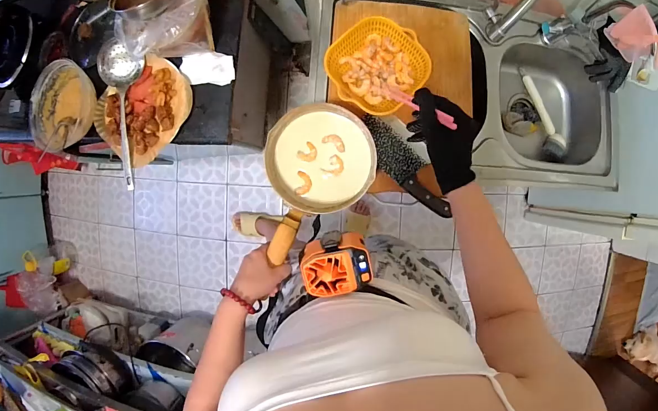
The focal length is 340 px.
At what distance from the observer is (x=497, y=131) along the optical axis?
0.653m

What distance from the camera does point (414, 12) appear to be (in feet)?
1.997

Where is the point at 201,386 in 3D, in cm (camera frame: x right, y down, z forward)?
(-17.1, 25.2, 40.0)

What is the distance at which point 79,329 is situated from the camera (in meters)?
1.231

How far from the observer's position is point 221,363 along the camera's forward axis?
0.414 m

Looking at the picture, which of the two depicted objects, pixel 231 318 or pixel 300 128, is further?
pixel 300 128

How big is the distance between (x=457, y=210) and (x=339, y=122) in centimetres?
25.7

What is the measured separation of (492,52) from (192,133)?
674 mm

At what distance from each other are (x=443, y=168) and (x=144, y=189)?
1438 mm

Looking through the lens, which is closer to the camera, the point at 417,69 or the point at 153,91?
the point at 417,69

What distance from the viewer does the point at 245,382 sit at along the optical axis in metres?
0.293

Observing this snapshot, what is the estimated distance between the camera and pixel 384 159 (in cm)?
61.5

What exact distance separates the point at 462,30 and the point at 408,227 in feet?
3.013

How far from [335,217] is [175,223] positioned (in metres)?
0.719

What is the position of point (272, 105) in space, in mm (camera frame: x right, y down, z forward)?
(-214, -373, 1242)

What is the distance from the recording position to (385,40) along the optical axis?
23.22 inches

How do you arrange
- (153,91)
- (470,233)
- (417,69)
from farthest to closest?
(153,91) → (417,69) → (470,233)

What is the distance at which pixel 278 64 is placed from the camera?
124.9 cm

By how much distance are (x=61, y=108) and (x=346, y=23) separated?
732 millimetres

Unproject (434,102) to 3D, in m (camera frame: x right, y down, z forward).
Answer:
(0.138, -0.132, 0.418)

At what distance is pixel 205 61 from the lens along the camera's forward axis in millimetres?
632

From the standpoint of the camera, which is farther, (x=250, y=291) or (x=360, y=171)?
(x=360, y=171)

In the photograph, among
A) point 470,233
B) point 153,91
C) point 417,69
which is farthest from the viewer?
point 153,91
